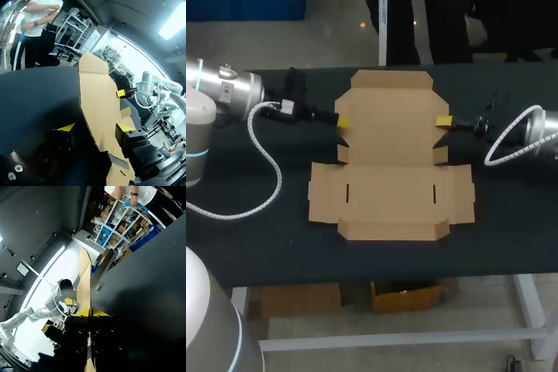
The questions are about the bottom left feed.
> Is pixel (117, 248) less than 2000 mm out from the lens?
nope
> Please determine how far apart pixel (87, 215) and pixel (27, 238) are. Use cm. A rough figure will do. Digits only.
296
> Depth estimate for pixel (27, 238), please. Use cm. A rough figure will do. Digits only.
189
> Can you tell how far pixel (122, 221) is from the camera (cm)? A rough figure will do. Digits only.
207
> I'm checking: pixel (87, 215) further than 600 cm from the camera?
nope
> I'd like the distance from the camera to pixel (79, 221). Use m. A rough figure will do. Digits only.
3.14
